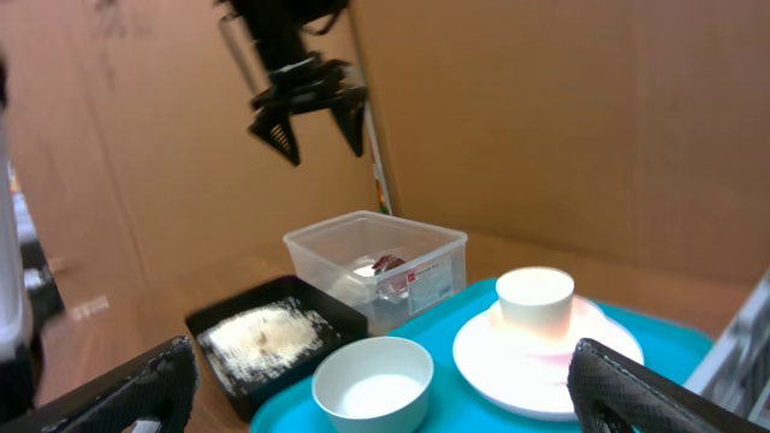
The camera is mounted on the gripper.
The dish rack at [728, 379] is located 31.5 centimetres from the end effector's fingertips.
